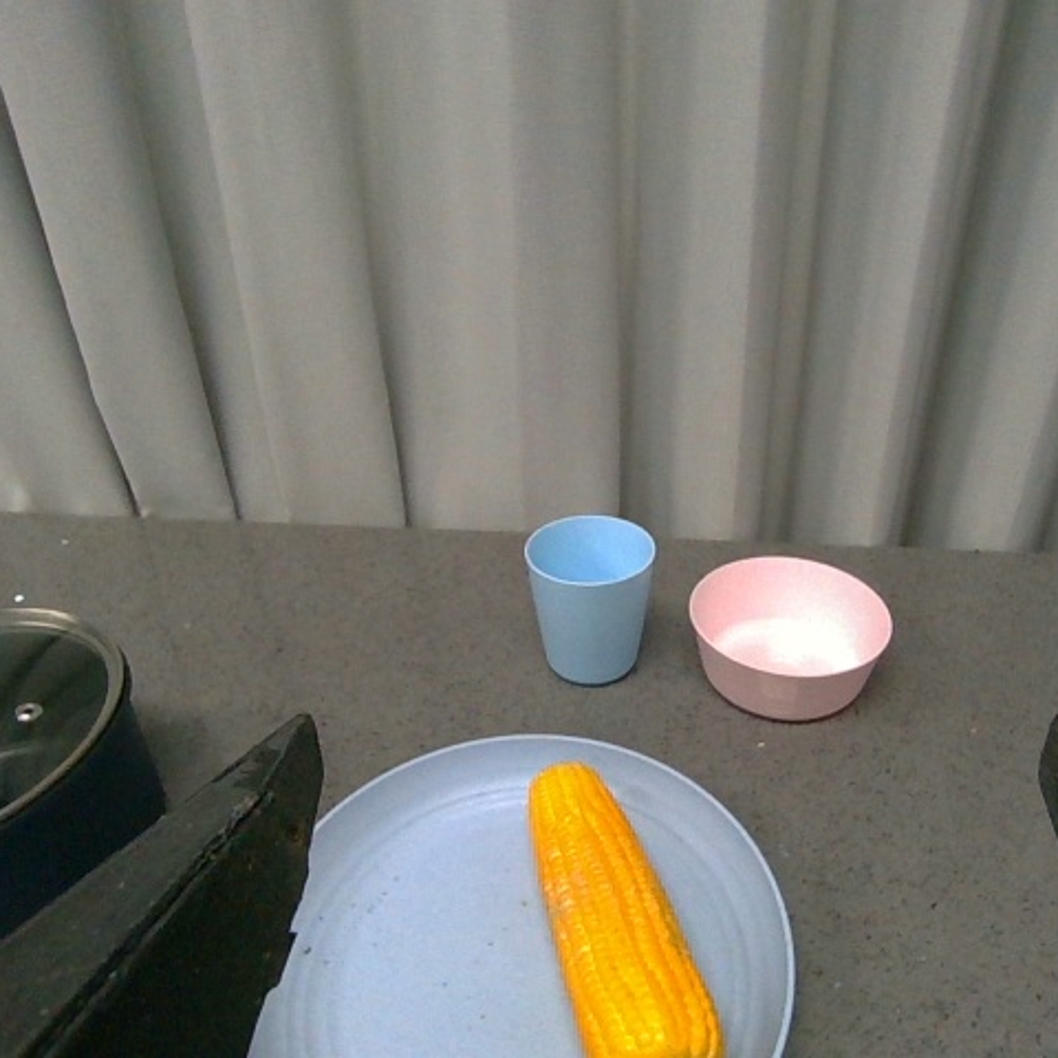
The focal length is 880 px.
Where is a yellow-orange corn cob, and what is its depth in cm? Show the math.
Location: (618, 913)
Opposite edges: (554, 936), (670, 901)
Size in the image = √((670 − 554)² + (936 − 901)²) = 121 px
Real size ≈ 4.9 cm
Distance from the camera = focal length × real size / size in the image = 880 × 4.9 / 121 = 35.6 cm
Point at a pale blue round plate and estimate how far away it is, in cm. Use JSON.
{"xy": [417, 904], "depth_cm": 40.1}
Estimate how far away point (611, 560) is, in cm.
55.8
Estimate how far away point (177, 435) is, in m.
0.686
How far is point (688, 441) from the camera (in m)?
0.672
